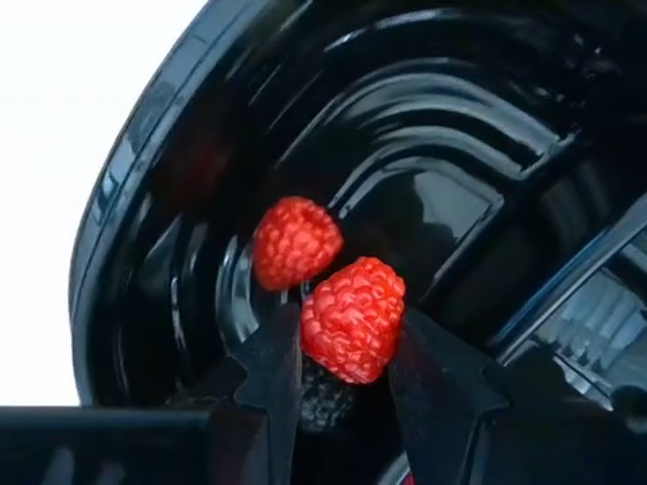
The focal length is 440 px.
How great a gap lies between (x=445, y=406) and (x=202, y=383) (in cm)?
3.8

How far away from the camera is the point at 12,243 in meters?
0.126

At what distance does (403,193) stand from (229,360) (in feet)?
0.247

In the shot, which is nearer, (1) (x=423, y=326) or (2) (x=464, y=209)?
(1) (x=423, y=326)

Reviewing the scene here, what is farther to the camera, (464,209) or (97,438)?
(464,209)

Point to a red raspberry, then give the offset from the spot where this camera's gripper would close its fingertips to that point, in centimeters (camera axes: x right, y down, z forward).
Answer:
(352, 319), offset (0.1, -0.3, -1.2)

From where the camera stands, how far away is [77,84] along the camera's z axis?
0.118 m

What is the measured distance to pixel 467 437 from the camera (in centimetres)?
6.2

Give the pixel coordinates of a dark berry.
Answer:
(322, 396)

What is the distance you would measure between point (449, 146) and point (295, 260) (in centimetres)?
5.4

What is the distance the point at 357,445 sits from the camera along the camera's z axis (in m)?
0.114

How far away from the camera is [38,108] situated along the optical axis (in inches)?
4.70

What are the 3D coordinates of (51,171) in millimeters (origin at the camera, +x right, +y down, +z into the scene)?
(-78, -20, 122)

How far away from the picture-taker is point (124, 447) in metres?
0.034

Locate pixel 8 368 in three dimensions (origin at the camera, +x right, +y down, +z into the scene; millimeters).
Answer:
(-100, 40, 133)

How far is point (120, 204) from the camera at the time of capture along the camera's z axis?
9.1 cm

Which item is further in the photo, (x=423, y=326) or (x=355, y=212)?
(x=355, y=212)

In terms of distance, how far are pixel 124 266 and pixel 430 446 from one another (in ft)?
0.241

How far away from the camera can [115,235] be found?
3.64 inches
